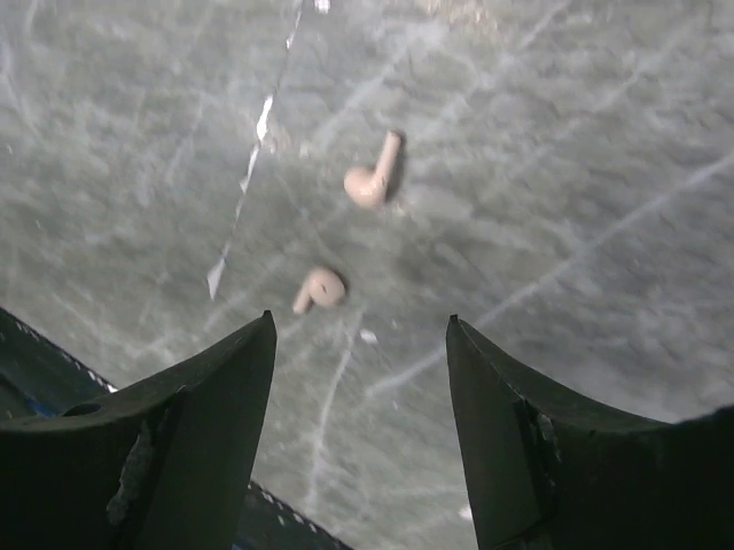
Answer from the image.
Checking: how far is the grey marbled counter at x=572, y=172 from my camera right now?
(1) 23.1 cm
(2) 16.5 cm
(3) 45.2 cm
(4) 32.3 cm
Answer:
(2)
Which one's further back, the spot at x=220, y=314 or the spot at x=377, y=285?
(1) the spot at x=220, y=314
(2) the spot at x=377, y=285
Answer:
(1)
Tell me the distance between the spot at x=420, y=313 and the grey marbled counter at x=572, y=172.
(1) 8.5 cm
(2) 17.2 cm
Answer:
(1)
